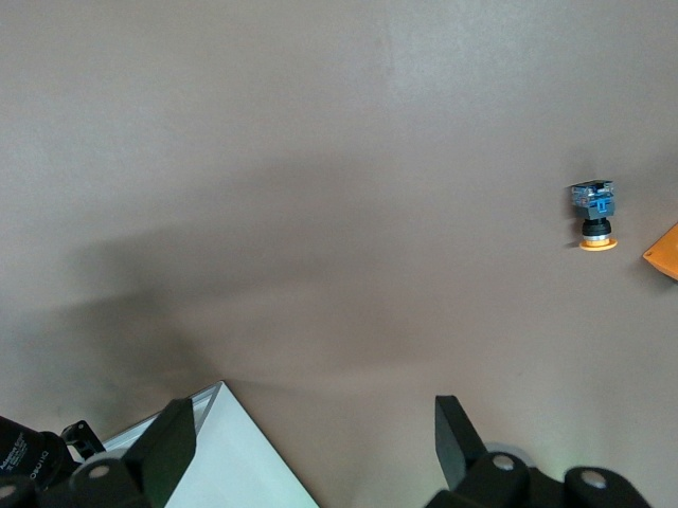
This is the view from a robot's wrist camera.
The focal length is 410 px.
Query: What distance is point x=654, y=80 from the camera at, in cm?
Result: 44.0 cm.
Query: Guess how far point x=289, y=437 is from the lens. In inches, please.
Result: Looks like 24.7 in.
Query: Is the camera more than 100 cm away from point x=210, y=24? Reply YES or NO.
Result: NO
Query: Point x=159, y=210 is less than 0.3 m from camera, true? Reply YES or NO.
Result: NO
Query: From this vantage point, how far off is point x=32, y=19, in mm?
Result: About 444 mm.
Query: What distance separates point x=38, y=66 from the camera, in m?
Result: Looks like 0.460 m.
